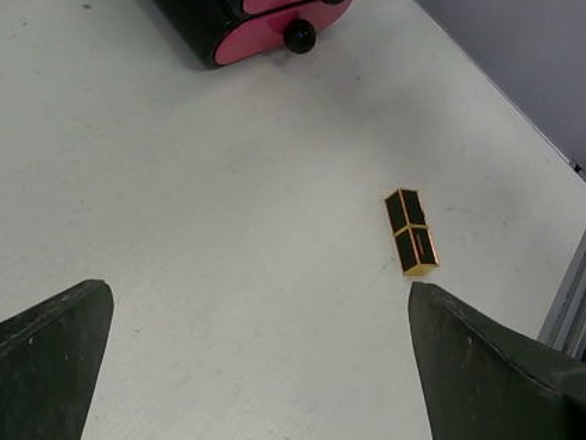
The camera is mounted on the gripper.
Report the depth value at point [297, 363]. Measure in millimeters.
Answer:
387 millimeters
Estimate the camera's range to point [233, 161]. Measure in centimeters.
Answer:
44.2 centimeters
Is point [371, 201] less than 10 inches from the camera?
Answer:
no
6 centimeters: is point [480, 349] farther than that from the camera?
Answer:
yes
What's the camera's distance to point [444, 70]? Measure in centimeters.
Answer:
65.0 centimeters
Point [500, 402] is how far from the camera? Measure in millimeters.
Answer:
88 millimeters
